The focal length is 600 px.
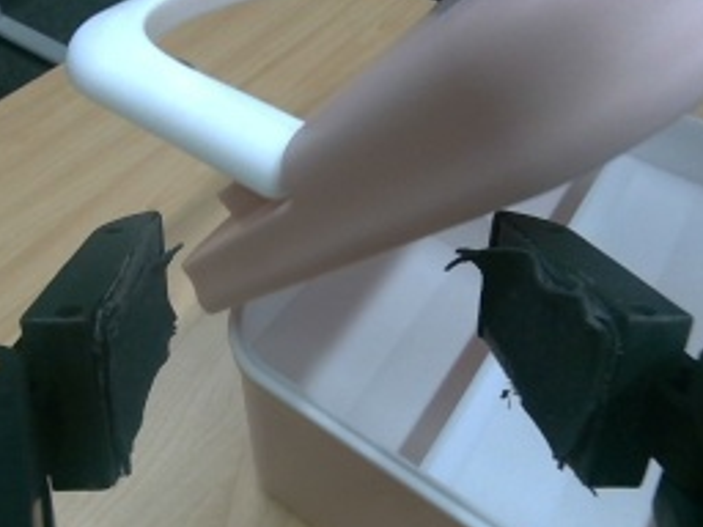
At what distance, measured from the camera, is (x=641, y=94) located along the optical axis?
0.090m

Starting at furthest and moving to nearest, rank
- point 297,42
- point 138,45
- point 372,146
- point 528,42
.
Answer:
point 297,42 → point 138,45 → point 372,146 → point 528,42

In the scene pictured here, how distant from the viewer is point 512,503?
191 mm

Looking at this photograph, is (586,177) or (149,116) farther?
(586,177)

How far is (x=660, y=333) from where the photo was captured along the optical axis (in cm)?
7.8

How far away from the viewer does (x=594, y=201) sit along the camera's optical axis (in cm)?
28.2

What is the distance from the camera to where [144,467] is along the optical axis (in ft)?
0.942

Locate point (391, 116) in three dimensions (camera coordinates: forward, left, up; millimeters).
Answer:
(104, -7, 25)

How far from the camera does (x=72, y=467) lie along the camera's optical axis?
0.077 metres

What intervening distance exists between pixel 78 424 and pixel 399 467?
0.112 metres

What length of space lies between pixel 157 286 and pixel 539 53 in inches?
2.65

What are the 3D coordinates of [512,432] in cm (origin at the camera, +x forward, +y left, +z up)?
(20.8, -5.4, -5.7)

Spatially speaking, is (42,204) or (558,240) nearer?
(558,240)

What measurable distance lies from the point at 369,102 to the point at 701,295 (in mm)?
206

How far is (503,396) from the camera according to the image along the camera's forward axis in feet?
0.710

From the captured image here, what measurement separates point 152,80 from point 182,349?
9.06 inches

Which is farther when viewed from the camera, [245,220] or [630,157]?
[630,157]

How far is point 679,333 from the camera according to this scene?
0.078 meters

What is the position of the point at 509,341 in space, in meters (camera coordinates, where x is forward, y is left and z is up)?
(0.102, -0.026, -0.013)

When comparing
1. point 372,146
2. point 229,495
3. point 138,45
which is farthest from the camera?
point 229,495

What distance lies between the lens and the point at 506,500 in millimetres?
191

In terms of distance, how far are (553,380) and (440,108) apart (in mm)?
45
